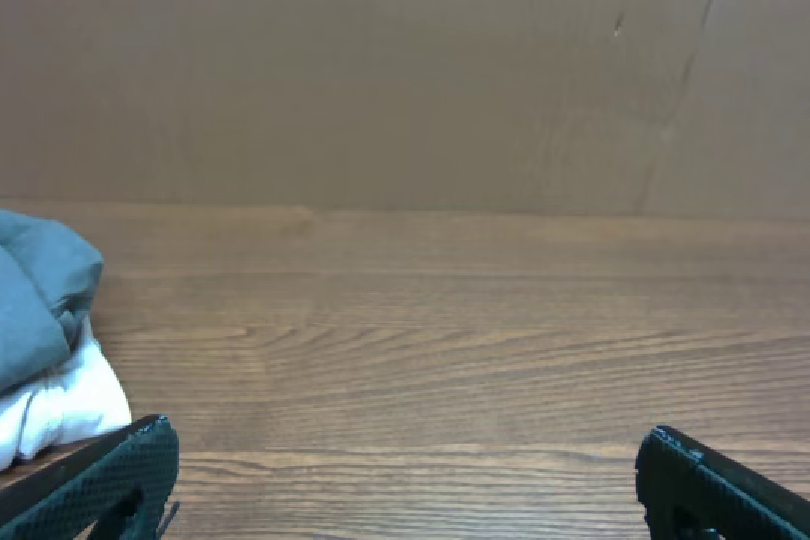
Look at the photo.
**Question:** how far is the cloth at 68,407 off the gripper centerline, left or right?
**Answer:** left 196 mm

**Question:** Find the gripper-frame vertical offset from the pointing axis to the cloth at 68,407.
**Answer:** down 119 mm

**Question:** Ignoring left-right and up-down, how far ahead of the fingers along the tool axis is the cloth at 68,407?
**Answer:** 142 mm

